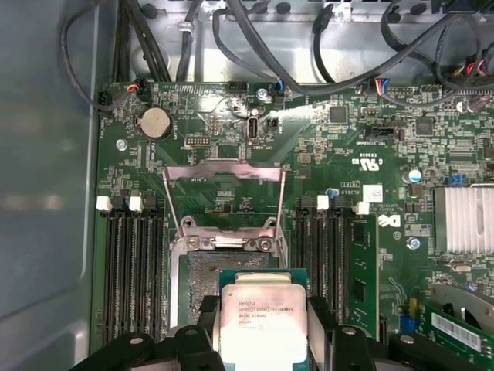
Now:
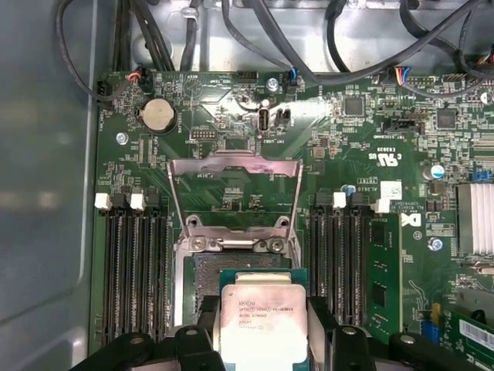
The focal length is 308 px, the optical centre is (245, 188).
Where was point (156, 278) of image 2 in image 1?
[153, 275]
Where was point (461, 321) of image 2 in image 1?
[433, 314]
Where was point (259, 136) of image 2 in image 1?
[249, 143]
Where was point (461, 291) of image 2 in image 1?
[434, 286]
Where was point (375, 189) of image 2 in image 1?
[358, 192]
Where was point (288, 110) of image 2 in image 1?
[276, 119]
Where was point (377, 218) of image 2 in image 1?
[358, 219]
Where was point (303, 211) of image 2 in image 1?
[290, 212]
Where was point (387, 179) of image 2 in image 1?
[369, 183]
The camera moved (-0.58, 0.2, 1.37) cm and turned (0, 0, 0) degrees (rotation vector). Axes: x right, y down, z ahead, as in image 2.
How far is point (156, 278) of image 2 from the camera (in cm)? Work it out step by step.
In image 1: (153, 275)
Lens distortion: small
With the camera's turn undone = (153, 275) rotated by (0, 0, 0) degrees = (153, 275)
Parallax in x = 153 - 156 = -3 px, too small to triangulate
Depth ≈ 18.4 cm
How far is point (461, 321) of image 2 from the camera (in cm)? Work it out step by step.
In image 1: (433, 314)
Lens distortion: small
With the camera's turn undone = (433, 314) rotated by (0, 0, 0) degrees = (433, 314)
Parallax in x = 433 - 461 = -28 px
Pixels from centre = 433 - 245 = 188 px
Depth = (focal length × move right - pixels from centre × move ahead) / parallax = (308 × (-0.58) - 188 × 1.37) / (-28) = (-178.64 - 257.56) / (-28) = -436.2 / (-28) = 15.6 cm
